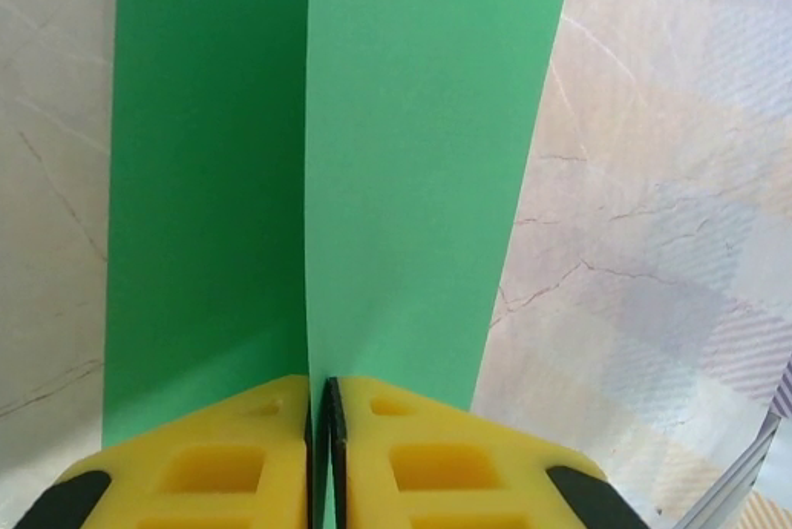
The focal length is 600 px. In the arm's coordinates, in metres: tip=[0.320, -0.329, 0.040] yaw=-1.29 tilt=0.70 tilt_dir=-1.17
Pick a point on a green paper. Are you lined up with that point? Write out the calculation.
Green paper: pixel (204, 221)
Where the gripper would land if lowered straight down: (257, 348)
Error right in the picture: about -0.009 m
Error up in the picture: about 0.027 m
Picture right, in the arm's axes = (cos(yaw), sin(yaw)) = (cos(-1.29), sin(-1.29)) = (0.277, -0.961)
Picture up, in the arm's axes = (-sin(yaw), cos(yaw)) = (0.961, 0.277)
Move = error right * picture right + error up * picture up = -0.009 * (0.277, -0.961) + 0.027 * (0.961, 0.277) = (0.023, 0.016) m
New position = tip + move = (0.320, -0.329) + (0.023, 0.016) = (0.343, -0.313) m
Distance to move = sqrt(0.023^2 + 0.016^2) = 0.028 m
Lined up (within 0.02 m)? 0.028 >= 0.02, so no
